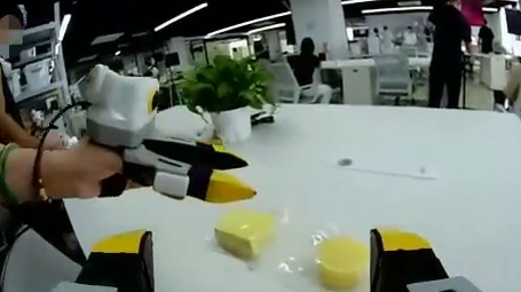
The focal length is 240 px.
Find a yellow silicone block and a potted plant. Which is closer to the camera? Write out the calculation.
Yellow silicone block: pixel (243, 231), depth ~ 37.2 cm
Potted plant: pixel (222, 88), depth ~ 77.9 cm
Depths: 37.2 < 77.9
Closer: yellow silicone block
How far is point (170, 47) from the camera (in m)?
5.56
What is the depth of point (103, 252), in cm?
7.6
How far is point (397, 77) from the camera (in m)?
2.77
